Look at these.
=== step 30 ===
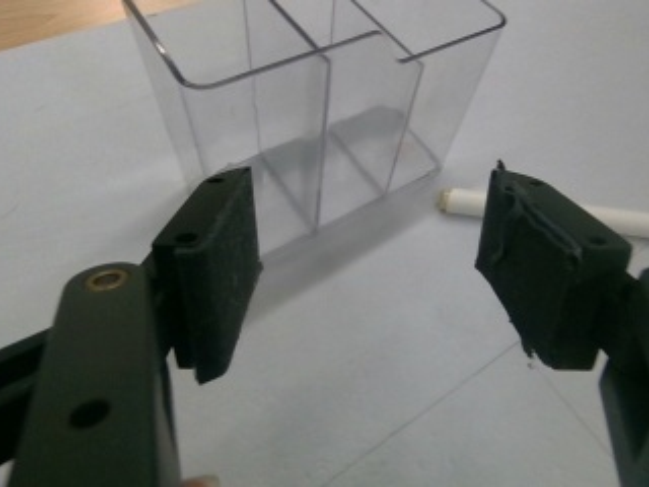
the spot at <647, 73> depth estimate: 29.2 cm
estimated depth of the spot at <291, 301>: 19.3 cm
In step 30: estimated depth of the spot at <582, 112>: 26.7 cm
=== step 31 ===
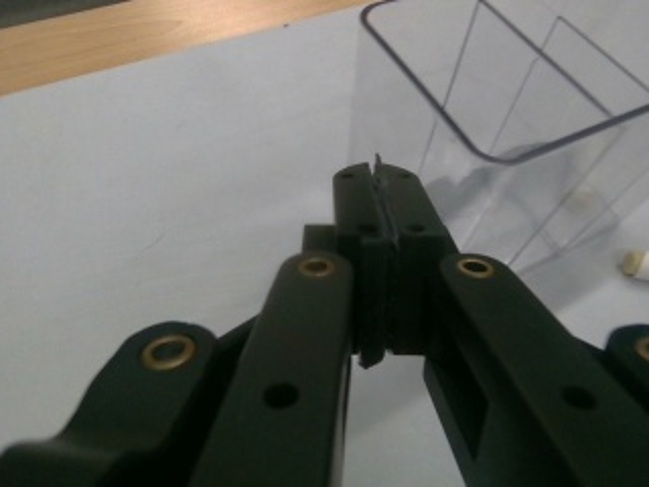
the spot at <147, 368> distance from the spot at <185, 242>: 14.0 cm
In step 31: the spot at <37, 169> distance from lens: 21.5 cm
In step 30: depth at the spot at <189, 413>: 16.7 cm
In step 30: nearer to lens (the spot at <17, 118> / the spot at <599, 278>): The spot at <599, 278>
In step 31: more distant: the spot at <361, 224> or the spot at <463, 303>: The spot at <361, 224>
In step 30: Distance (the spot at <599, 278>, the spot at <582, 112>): 24.0 cm
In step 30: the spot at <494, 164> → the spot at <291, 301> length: 13.7 cm
